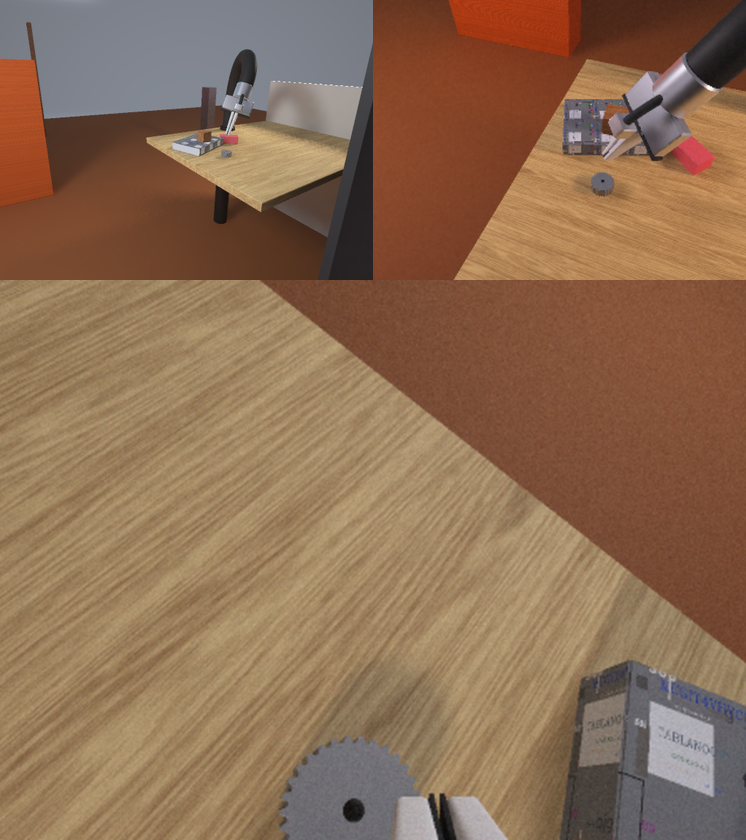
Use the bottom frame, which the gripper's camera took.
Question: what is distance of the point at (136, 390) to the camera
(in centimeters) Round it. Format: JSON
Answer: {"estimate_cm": 23}

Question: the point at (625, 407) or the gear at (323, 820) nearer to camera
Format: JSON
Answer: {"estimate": "gear at (323, 820)"}

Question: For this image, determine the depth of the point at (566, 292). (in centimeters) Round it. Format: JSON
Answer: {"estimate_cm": 146}

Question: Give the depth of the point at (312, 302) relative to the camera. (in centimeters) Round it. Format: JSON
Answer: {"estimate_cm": 122}

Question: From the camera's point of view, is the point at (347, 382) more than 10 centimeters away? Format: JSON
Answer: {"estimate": true}

